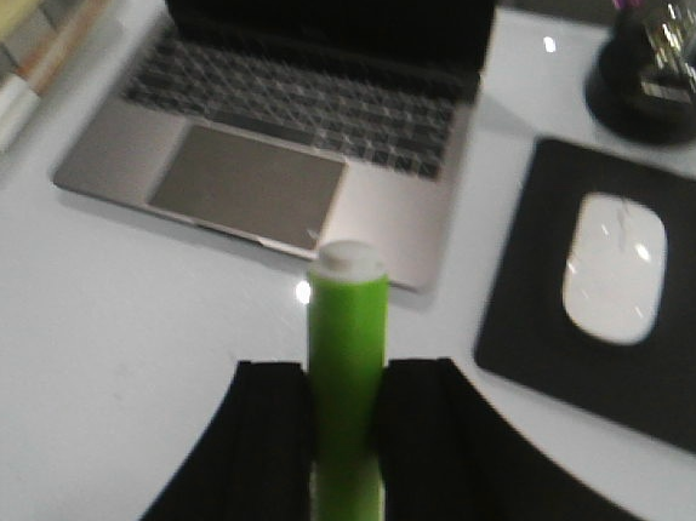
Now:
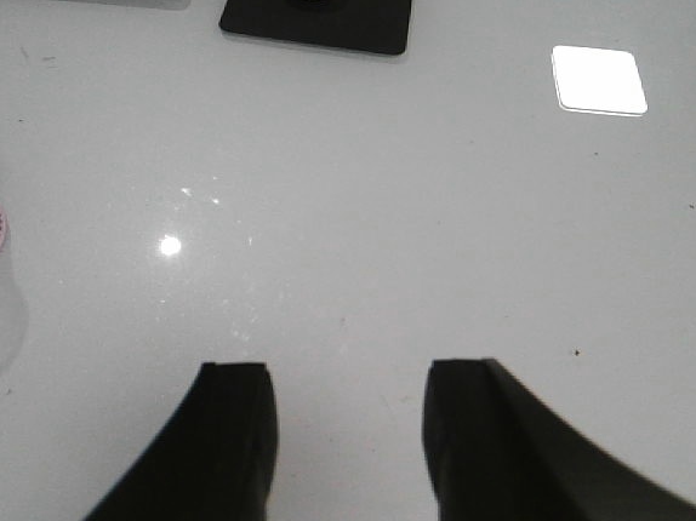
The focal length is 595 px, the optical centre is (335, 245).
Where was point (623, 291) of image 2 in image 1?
out of view
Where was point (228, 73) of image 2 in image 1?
hidden
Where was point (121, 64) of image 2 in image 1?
hidden
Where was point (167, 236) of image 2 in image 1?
out of view
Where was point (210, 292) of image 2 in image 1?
out of view
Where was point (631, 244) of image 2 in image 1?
out of view
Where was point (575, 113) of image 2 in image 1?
out of view
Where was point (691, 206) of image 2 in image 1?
out of view
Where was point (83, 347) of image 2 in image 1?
out of view
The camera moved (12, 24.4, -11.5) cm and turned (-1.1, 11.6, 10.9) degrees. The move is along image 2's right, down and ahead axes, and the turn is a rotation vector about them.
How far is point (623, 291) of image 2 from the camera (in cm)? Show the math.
In image 1: out of view, so can't triangulate
Depth by eye: about 40.7 cm
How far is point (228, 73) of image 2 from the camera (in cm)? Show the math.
In image 1: hidden, so can't triangulate
Depth by eye: about 49.6 cm
